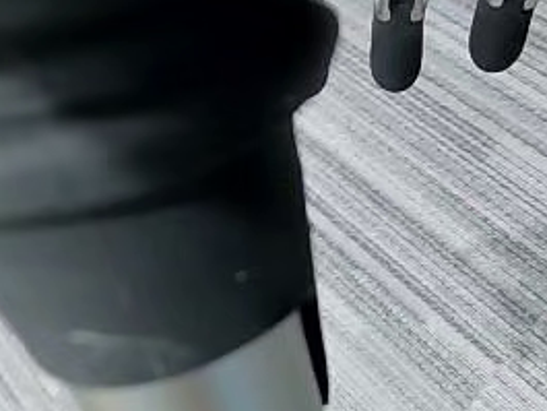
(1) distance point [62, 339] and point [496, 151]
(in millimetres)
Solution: 558
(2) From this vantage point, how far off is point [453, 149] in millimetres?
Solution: 598
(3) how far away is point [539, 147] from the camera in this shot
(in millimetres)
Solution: 553
